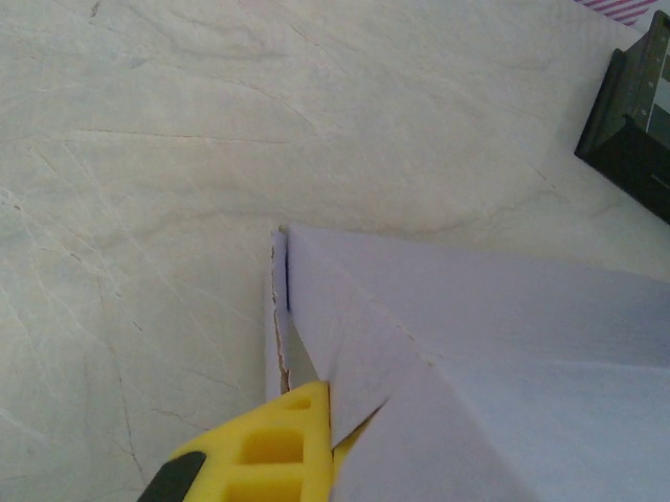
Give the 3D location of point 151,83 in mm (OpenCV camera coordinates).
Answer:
(-94, -89, 215)

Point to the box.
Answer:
(471,345)

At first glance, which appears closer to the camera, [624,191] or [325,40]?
[325,40]

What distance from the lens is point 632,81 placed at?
30.1cm

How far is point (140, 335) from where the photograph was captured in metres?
0.163

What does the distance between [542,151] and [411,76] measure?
10.8 cm

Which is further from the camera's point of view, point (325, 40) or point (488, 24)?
point (488, 24)

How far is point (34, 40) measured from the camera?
0.672 ft

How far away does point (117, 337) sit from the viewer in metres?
0.160

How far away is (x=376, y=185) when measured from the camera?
9.14 inches

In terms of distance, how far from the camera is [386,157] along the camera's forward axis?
24.4 cm

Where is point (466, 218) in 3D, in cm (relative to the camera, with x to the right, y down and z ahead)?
(8.1, -2.0, 24.2)

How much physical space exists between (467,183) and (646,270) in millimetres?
139

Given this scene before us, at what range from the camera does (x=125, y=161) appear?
0.192 metres

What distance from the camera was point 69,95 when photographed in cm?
19.8

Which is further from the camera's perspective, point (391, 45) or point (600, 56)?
point (600, 56)

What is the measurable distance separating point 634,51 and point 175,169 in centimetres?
38.5

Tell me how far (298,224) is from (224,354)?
7.1 centimetres
